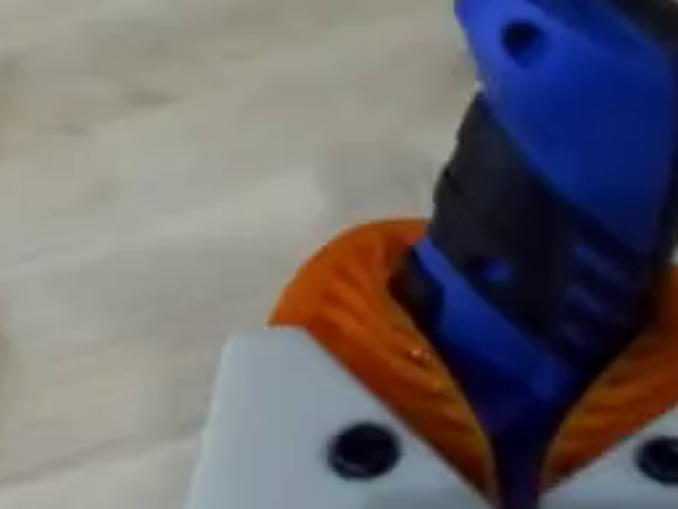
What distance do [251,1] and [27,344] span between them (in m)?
0.176

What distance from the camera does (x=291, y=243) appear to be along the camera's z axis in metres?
0.413

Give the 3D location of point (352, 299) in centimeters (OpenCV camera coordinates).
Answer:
(0.3, 0.8, 17.4)

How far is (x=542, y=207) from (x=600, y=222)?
1.0 centimetres

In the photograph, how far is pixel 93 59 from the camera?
0.438 m

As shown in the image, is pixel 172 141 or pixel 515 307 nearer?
pixel 515 307

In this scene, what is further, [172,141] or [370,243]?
[172,141]

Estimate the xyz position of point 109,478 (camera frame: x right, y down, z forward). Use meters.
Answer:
(-0.094, 0.093, 0.430)

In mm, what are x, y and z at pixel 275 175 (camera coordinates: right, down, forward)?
(-26, -34, 416)

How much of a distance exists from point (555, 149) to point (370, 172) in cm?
25.2

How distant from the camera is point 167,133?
428mm

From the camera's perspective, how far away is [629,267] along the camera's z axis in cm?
15.8

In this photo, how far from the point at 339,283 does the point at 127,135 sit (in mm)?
278

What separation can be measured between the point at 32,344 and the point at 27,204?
0.060 metres

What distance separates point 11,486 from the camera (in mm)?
441

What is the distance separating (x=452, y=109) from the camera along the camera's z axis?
0.397 metres

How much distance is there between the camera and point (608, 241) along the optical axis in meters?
0.157

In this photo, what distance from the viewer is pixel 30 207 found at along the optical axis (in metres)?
0.444

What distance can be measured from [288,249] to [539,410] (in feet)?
0.842

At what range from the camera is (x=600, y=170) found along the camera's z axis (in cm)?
15.3
